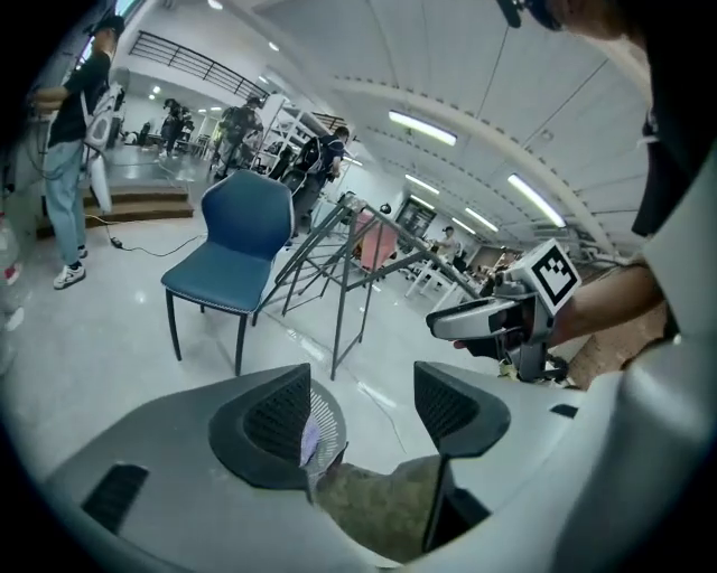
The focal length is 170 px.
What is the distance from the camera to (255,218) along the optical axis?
68.9 centimetres

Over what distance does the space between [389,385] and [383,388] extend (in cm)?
6.5

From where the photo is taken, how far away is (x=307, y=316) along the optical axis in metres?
1.24

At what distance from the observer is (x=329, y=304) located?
1506 millimetres

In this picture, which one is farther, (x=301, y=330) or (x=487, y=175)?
(x=487, y=175)

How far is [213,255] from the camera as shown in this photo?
61.1 centimetres

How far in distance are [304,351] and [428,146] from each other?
449.4 cm

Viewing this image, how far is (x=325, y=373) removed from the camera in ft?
3.00

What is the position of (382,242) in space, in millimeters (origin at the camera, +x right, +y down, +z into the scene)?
(249, -489, 1924)

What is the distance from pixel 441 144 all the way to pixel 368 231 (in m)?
3.39

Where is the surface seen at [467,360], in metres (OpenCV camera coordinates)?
(1.402, 1.016, 1.895)

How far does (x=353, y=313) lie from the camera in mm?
1574

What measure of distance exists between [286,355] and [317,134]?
3.69 meters

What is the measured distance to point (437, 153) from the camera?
313.4 cm

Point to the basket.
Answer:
(326,425)

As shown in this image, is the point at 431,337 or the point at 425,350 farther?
the point at 431,337

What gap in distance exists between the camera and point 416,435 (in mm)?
782

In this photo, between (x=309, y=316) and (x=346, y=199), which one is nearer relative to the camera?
(x=346, y=199)
